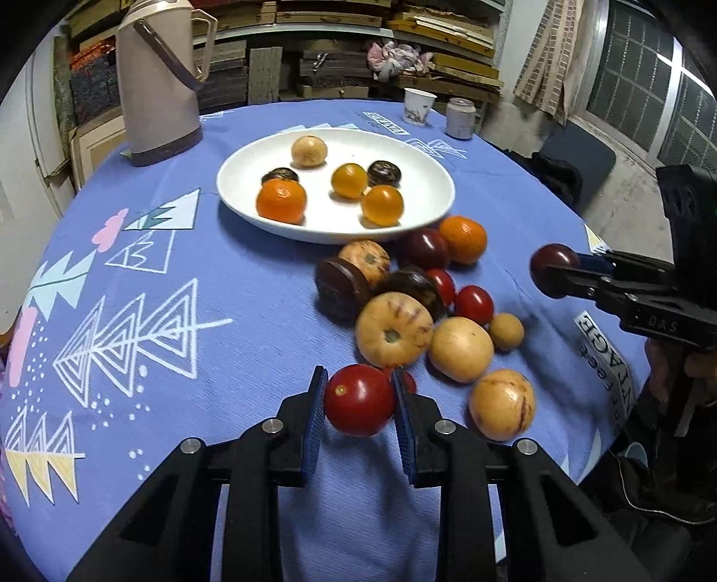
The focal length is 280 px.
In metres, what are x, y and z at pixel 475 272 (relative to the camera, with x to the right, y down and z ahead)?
(0.108, -0.030, 0.240)

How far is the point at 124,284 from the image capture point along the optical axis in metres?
0.19

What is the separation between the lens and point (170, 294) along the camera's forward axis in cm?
18.7

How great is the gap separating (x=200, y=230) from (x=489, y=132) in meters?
1.98

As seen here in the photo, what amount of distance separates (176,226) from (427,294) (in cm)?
25.9

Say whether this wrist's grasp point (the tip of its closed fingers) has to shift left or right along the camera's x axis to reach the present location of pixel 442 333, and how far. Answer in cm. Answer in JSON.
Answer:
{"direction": "right", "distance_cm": 5.2}

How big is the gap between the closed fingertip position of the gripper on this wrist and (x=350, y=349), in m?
0.05

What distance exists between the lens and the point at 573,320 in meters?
0.22

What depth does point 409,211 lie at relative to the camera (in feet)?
0.90

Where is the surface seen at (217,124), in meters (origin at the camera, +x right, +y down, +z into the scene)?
(-0.310, -0.392, 0.444)

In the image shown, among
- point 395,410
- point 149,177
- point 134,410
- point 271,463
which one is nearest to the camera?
point 271,463

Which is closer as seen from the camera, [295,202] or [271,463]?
[271,463]

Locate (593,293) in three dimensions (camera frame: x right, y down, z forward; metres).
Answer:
(0.146, -0.007, 0.126)

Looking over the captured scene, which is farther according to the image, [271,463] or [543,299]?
[543,299]

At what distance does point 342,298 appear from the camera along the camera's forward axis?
6.69 inches

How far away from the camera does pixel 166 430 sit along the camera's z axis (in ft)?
0.41

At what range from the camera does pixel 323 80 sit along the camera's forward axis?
3.471 feet

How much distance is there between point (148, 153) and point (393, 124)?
501 mm

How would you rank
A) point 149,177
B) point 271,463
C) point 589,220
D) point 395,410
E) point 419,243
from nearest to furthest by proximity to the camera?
1. point 271,463
2. point 395,410
3. point 419,243
4. point 149,177
5. point 589,220

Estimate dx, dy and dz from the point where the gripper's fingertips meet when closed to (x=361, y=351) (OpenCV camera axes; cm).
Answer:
(0.1, -0.7, 3.5)

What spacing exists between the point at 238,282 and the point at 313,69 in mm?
1423

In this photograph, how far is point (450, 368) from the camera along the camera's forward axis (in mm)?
159

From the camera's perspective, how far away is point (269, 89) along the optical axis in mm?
1034

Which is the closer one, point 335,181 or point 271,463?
point 271,463

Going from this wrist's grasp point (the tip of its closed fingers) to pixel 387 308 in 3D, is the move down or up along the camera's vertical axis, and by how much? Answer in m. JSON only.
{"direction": "up", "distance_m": 0.033}

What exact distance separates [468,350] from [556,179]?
119.9 cm
